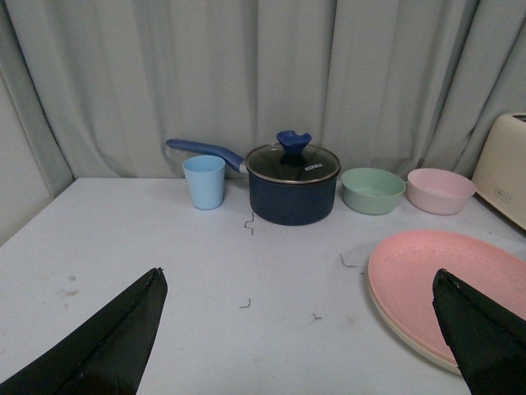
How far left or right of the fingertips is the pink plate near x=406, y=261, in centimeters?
Looks like 20.3 centimeters right.
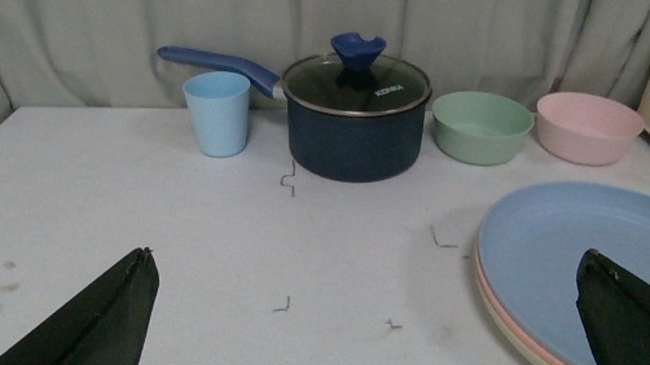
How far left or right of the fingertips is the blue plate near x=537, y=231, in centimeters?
Looks like 20.8 centimeters right.
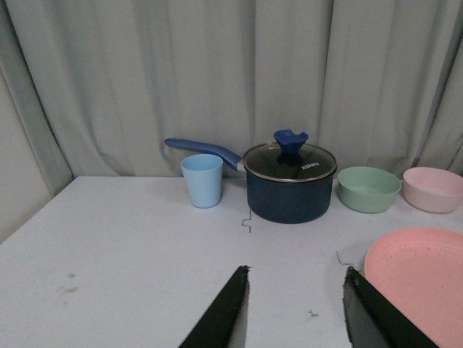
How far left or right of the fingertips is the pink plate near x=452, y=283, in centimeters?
Looks like 25.5 centimeters right.
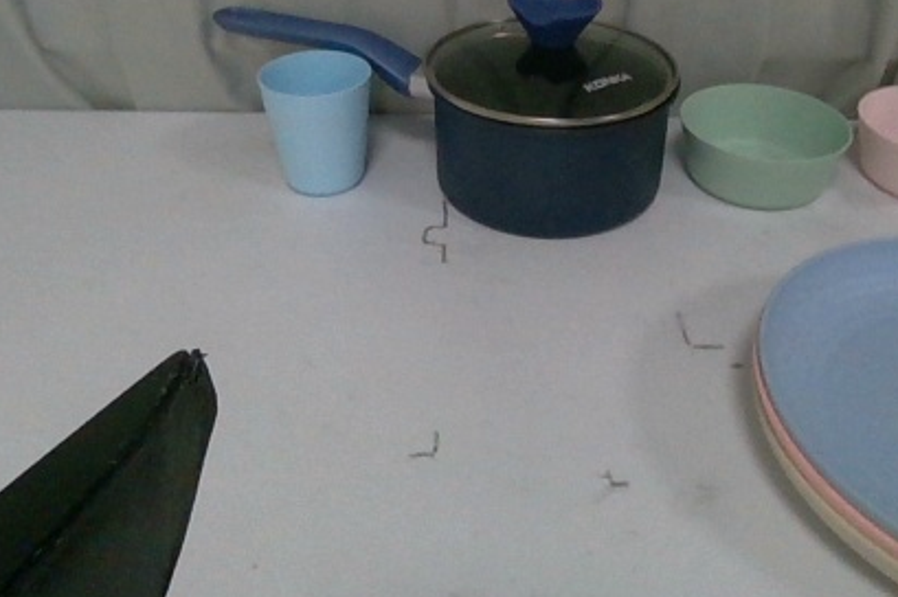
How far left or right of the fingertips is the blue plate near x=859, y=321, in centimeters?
Looks like 20.8 centimeters right.
